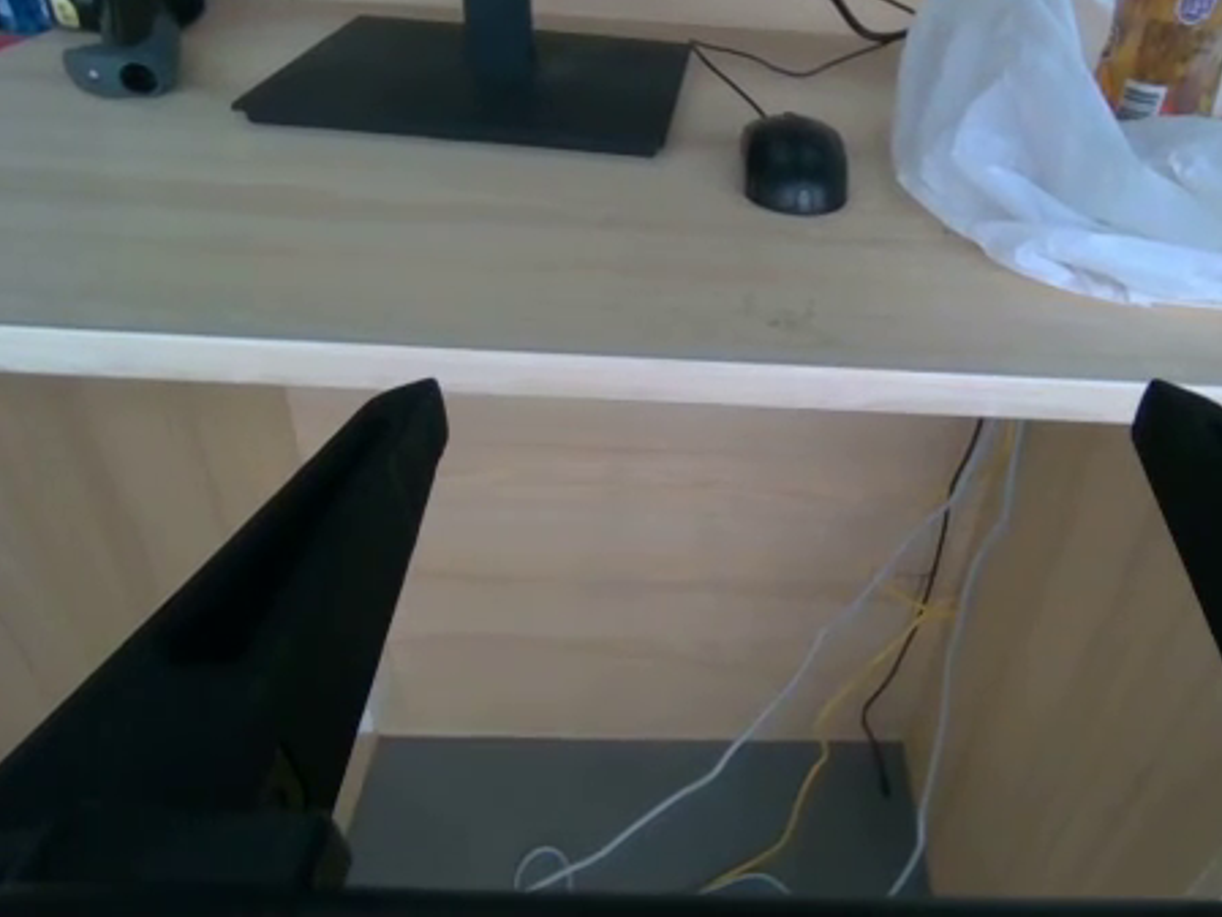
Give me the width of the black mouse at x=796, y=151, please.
Approx. 0.049 m.
